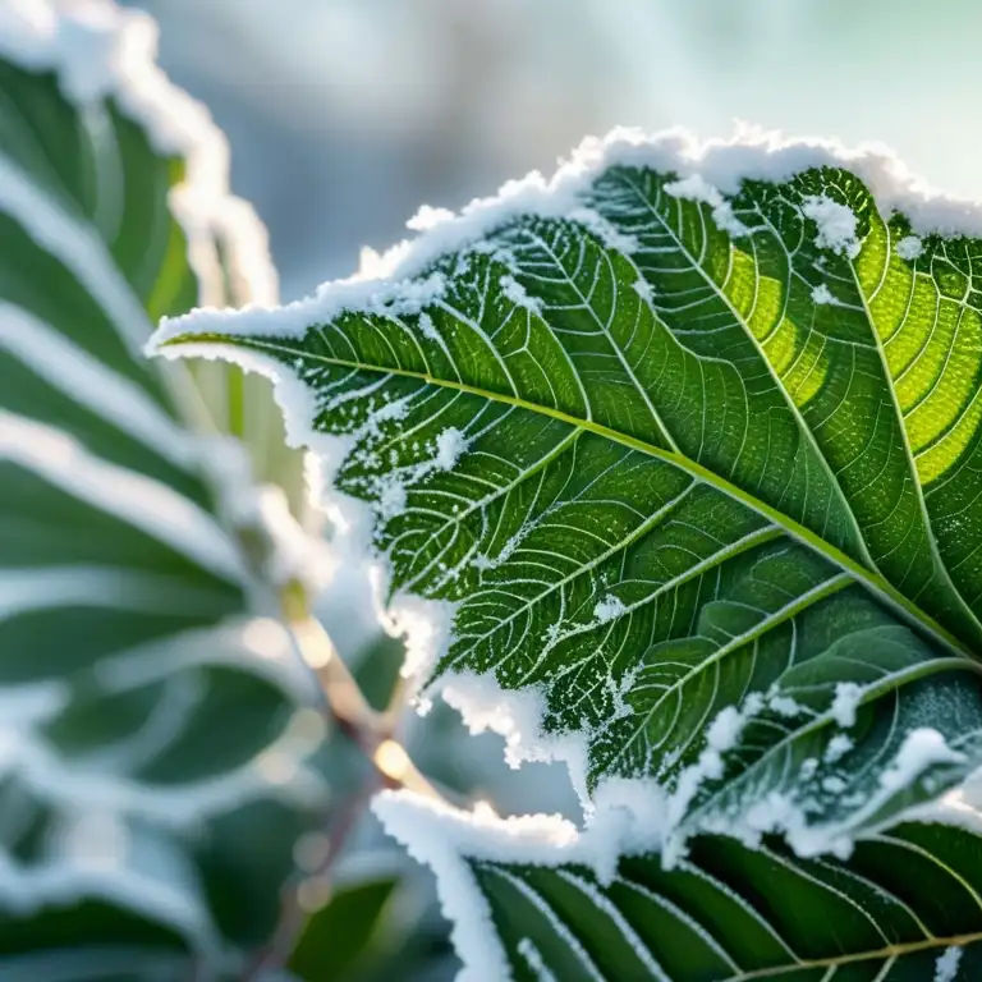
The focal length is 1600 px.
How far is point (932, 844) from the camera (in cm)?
13.0
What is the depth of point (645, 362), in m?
0.122
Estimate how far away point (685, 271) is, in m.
0.120
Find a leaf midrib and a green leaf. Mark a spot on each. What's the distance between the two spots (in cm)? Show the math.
Leaf midrib: at (639, 445), depth ≈ 12.4 cm
Green leaf: at (729, 445), depth ≈ 12.5 cm
Offset across the image ≈ 0.7 cm
Depth offset = 12.5 - 12.4 = 0.1 cm
Straight-line distance = √(offset across the image² + depth offset²) = √(0.7² + 0.1²) = 0.7 cm
